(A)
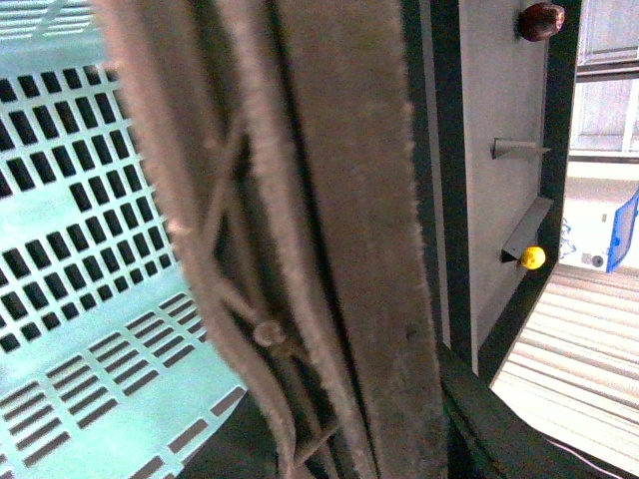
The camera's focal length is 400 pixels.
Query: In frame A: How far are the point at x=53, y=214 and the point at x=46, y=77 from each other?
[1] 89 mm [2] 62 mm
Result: [1] 89 mm
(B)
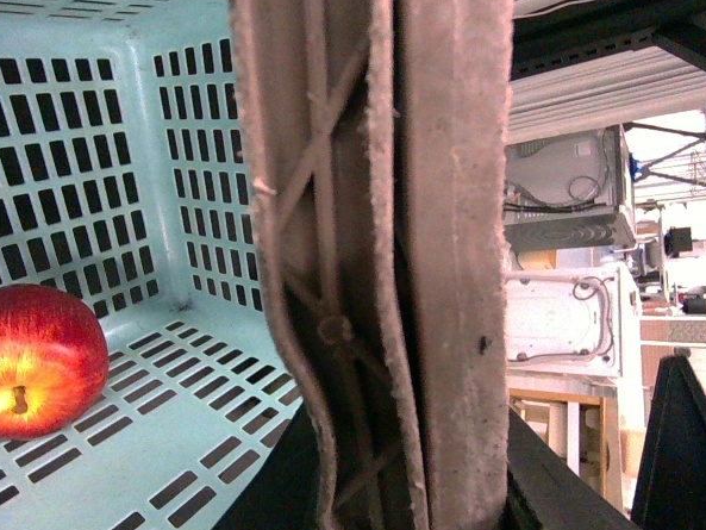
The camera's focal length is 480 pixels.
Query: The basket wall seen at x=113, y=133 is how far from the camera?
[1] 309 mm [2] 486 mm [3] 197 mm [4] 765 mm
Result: [1] 309 mm
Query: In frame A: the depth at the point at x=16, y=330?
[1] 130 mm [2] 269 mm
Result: [2] 269 mm
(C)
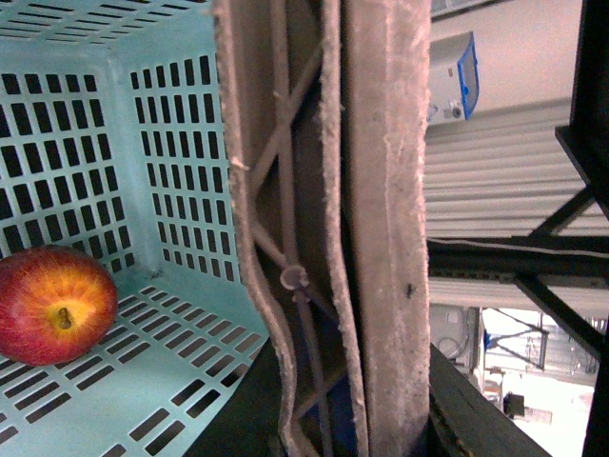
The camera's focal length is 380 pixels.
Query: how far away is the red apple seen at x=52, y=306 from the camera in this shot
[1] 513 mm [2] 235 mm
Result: [2] 235 mm
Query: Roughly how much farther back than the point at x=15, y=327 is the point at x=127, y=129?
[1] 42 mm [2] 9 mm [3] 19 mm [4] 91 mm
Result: [4] 91 mm
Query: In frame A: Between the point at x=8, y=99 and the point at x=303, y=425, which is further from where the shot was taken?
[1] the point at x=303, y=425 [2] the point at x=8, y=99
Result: [2] the point at x=8, y=99
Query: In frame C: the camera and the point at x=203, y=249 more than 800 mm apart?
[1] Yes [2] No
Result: [2] No
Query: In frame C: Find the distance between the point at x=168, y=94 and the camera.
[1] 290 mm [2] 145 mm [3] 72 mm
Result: [1] 290 mm
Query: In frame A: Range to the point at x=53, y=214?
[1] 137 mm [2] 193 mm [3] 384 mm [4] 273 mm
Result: [4] 273 mm
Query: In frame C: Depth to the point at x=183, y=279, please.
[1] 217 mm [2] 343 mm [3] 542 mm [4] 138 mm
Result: [2] 343 mm
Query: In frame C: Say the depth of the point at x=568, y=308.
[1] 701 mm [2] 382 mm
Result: [1] 701 mm
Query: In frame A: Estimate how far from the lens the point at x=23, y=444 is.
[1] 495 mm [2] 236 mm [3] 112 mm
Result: [2] 236 mm
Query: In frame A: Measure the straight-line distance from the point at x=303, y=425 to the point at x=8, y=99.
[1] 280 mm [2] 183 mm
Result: [1] 280 mm
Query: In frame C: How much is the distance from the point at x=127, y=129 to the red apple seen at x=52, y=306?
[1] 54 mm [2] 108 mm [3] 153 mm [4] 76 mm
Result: [3] 153 mm
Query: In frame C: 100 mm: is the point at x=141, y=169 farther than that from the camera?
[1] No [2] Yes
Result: [2] Yes
